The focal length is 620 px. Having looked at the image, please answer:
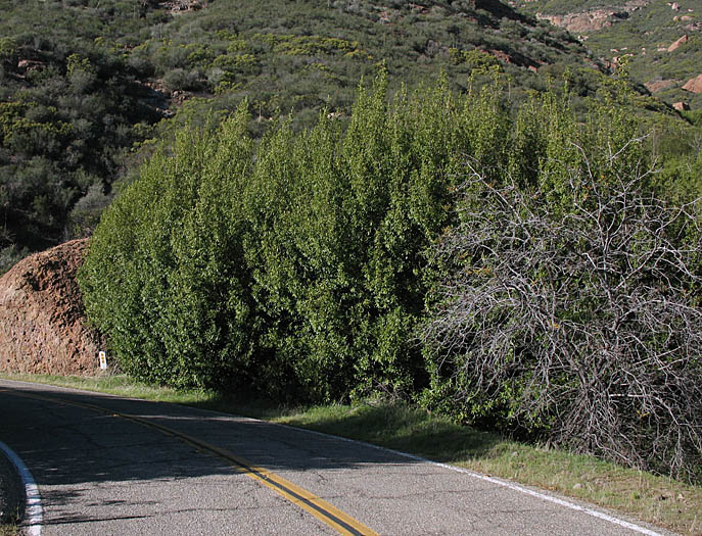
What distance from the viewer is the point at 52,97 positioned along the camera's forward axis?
145ft

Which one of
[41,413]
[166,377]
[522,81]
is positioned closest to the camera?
[41,413]

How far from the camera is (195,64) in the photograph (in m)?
48.7

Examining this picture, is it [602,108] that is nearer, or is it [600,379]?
[600,379]

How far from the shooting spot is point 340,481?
723 centimetres

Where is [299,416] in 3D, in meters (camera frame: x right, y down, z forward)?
(-1.09, 3.15, 13.14)

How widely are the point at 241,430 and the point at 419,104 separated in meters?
7.77

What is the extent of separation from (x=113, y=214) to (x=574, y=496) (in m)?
17.9

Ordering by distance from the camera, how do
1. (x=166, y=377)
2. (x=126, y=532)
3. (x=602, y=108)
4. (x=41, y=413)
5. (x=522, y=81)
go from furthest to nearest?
1. (x=522, y=81)
2. (x=166, y=377)
3. (x=41, y=413)
4. (x=602, y=108)
5. (x=126, y=532)

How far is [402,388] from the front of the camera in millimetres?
12438

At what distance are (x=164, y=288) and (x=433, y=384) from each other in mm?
8977

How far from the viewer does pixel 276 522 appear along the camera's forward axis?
5785mm

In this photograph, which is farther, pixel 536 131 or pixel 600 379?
pixel 536 131

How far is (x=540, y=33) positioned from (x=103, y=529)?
68.2 metres

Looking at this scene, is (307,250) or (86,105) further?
(86,105)

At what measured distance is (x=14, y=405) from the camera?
1480 cm

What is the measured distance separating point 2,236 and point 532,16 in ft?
221

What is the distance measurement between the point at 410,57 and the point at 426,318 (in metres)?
42.0

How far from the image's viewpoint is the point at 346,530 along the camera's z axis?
18.1ft

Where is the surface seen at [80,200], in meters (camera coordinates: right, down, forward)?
(-15.99, -3.98, 36.50)

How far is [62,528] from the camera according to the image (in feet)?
18.7

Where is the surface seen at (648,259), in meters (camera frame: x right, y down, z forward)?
(4.34, -0.12, 9.02)

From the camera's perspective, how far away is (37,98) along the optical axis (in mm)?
42906
